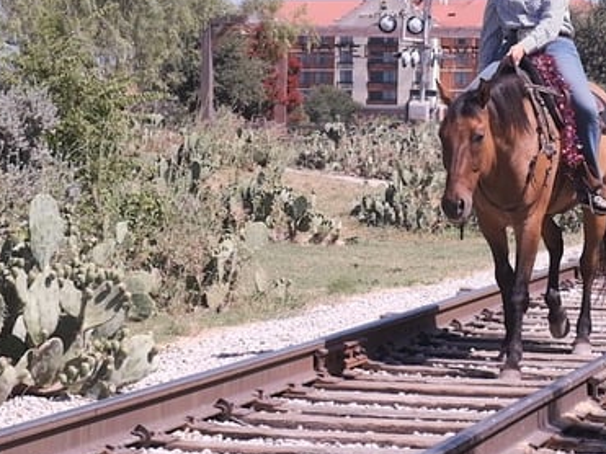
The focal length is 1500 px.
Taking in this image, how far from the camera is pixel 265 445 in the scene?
7.69 meters

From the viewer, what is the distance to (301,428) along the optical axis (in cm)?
815

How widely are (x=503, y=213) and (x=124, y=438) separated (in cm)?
313

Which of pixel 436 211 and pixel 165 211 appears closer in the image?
pixel 165 211

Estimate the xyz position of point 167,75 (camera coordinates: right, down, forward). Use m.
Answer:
(-3.42, -3.82, 38.21)

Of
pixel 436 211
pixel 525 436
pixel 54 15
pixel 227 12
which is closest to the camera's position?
pixel 525 436

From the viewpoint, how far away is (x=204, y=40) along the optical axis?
3869 centimetres

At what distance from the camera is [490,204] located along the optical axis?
31.4ft

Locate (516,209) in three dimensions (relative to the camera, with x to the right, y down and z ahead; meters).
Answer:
(1.36, -0.11, 9.55)

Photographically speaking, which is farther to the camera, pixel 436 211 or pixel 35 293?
pixel 436 211

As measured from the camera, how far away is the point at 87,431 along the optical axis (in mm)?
7465

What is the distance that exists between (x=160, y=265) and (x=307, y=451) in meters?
7.82

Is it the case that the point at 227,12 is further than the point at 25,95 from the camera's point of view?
Yes

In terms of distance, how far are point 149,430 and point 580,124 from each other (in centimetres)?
372

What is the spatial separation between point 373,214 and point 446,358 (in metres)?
14.1

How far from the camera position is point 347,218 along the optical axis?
2550cm

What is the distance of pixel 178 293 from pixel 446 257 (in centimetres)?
614

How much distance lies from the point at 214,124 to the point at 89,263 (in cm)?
1999

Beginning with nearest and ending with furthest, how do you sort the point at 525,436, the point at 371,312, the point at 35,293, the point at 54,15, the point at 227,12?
the point at 525,436 < the point at 35,293 < the point at 371,312 < the point at 54,15 < the point at 227,12

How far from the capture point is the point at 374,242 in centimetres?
2247

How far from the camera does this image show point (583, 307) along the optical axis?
35.1ft

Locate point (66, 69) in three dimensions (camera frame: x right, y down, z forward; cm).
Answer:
(-241, -161, 1552)

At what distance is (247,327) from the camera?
13.1m
